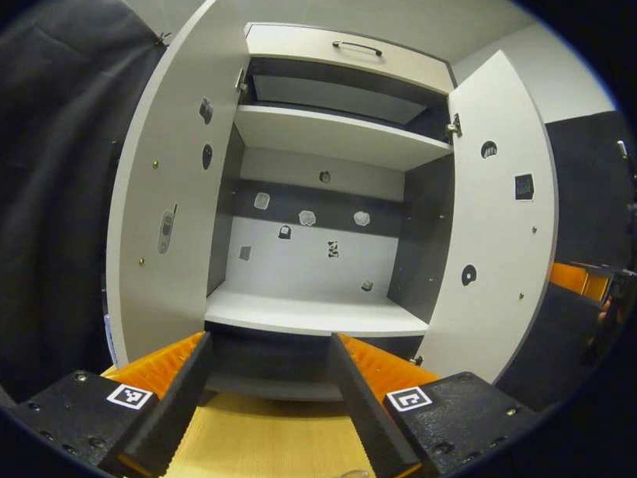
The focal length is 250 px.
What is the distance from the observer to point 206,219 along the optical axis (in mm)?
337

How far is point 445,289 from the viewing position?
0.414 metres

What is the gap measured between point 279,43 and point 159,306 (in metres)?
0.578

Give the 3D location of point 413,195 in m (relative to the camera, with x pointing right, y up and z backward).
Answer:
(0.260, 0.128, -0.624)

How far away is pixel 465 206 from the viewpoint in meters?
0.406

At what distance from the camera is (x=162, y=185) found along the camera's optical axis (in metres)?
0.188

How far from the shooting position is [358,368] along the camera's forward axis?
10.4 cm

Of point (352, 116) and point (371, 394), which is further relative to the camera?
point (352, 116)

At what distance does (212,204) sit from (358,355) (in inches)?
12.85

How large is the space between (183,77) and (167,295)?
0.262 metres

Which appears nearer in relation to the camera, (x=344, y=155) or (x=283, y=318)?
(x=283, y=318)

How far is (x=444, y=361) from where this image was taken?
1.129 ft

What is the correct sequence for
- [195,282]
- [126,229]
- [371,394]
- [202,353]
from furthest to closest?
[195,282]
[126,229]
[202,353]
[371,394]

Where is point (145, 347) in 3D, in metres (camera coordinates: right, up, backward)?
(-0.161, -0.125, -0.176)

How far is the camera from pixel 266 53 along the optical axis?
363 mm

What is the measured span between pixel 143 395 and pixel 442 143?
59.1 centimetres

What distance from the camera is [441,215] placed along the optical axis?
49.2 cm

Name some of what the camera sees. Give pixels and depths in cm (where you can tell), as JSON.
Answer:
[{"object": "dark handle", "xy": [357, 46], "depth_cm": 38.4}, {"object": "wooden counter", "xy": [260, 441]}, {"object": "cabinet", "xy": [321, 178], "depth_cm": 65.3}]
